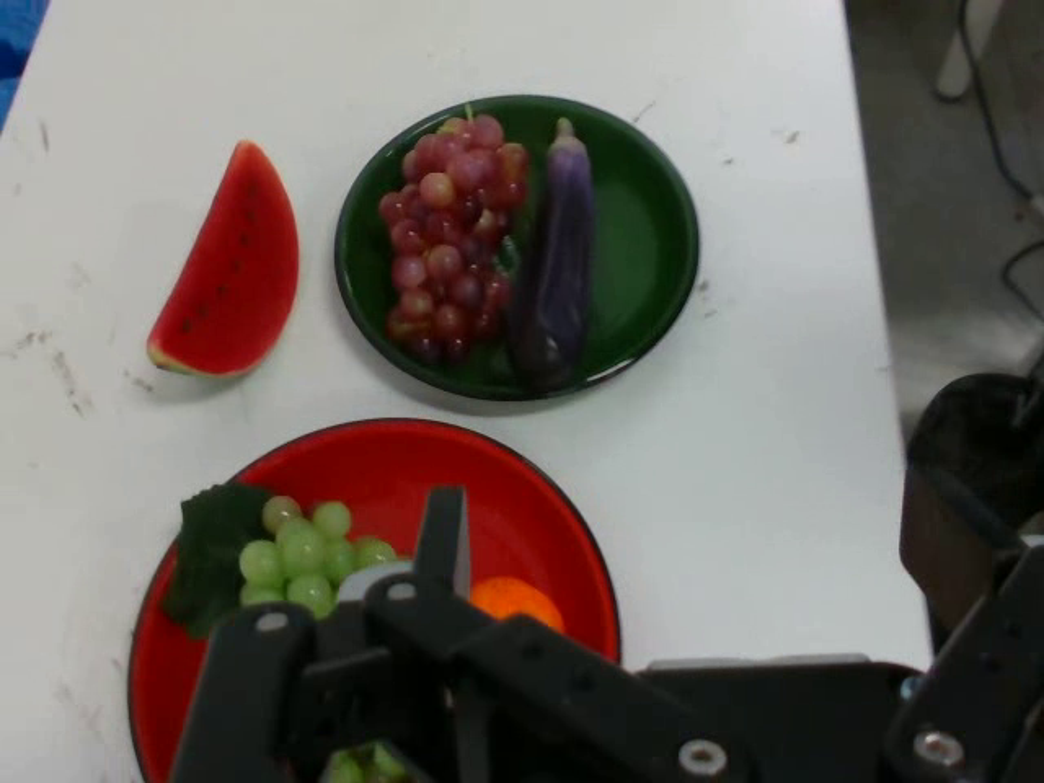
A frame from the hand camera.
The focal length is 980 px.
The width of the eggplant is 4.1 cm.
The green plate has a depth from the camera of 62.3 cm.
